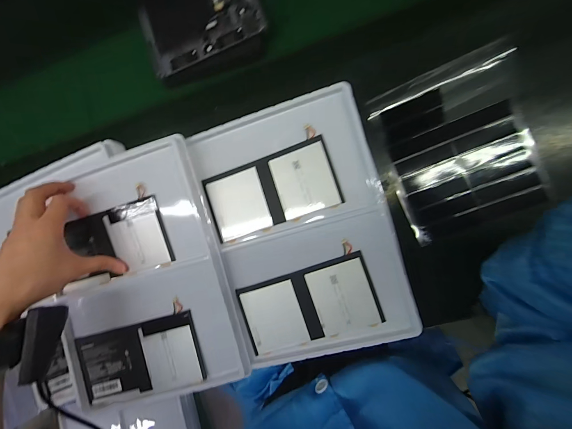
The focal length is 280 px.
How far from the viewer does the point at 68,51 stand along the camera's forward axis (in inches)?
22.10

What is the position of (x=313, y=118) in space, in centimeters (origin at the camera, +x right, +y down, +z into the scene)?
(3.5, -12.2, 35.5)

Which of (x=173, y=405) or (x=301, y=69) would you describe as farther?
(x=173, y=405)

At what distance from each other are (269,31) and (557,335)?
455 millimetres

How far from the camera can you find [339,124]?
34.6 centimetres

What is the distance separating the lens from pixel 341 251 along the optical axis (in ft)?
1.168

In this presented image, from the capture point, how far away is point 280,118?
0.361 m

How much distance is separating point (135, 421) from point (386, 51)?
0.845m

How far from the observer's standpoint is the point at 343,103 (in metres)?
0.342

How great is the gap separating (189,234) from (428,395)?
327mm

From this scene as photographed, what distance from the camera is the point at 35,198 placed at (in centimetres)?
33.1

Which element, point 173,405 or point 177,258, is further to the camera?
point 173,405

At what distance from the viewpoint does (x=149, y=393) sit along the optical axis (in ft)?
1.209

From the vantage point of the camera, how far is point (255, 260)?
14.81 inches

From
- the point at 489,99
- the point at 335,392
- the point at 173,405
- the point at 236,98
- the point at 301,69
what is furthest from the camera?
the point at 173,405

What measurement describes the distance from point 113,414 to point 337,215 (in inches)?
26.27

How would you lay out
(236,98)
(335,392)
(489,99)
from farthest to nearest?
(236,98) > (335,392) > (489,99)

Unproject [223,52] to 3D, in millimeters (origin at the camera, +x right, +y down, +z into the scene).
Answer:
(-84, -219, 377)

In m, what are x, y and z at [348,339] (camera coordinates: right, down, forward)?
(0.078, 0.158, 0.351)

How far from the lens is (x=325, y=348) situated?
35.7 centimetres

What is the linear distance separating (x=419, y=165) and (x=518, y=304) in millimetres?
176

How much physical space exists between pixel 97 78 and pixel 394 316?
70.4 centimetres

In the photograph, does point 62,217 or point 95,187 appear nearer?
point 62,217
